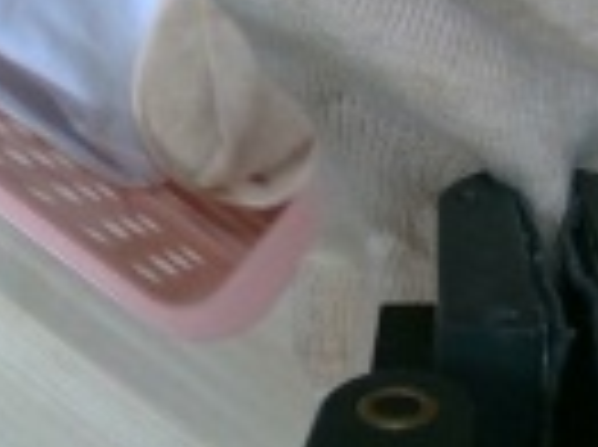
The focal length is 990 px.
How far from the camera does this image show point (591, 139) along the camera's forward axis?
0.12m

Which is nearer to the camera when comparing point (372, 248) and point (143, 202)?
point (372, 248)

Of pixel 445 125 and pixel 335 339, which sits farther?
pixel 335 339

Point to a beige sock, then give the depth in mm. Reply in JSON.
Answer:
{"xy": [472, 15], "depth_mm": 111}

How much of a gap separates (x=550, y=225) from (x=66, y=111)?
8.05 inches

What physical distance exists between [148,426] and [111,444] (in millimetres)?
12

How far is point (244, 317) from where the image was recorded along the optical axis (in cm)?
22.3

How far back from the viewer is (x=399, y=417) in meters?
0.07

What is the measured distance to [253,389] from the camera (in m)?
0.31

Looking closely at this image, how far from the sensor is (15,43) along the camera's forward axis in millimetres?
276

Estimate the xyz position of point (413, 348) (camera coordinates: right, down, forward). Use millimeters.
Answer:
(11, 12, 92)

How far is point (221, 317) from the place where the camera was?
223 millimetres

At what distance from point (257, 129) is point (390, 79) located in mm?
167

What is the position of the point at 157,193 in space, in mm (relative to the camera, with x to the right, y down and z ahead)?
(-40, -9, 306)

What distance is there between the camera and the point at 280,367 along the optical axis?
1.006 feet

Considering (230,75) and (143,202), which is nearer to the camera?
(230,75)

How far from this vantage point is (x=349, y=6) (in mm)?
109
